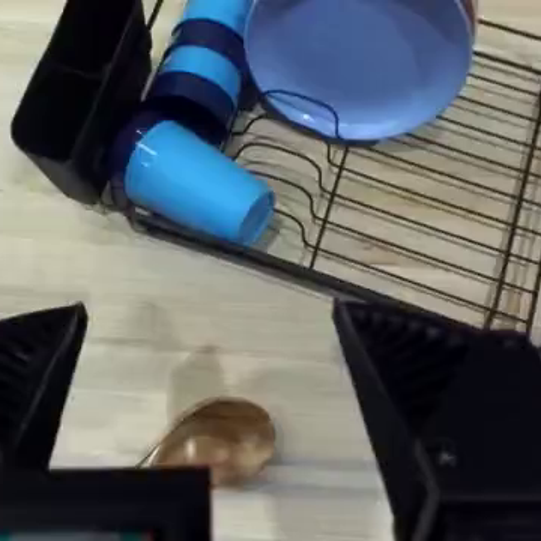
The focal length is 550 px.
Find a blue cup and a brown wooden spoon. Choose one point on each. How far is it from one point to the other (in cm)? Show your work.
Blue cup: at (184, 179), depth ≈ 41.1 cm
Brown wooden spoon: at (220, 436), depth ≈ 43.5 cm
Difference in the image plane ≈ 20.2 cm
Depth difference = 43.5 - 41.1 = 2.4 cm
Straight-line distance = √(difference in the image plane² + depth difference²) = √(20.2² + 2.4²) = 20.3 cm
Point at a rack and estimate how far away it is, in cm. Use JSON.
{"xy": [433, 223], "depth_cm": 50.6}
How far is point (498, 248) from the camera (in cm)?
49.9
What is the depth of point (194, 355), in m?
0.479
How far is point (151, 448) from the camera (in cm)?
46.2
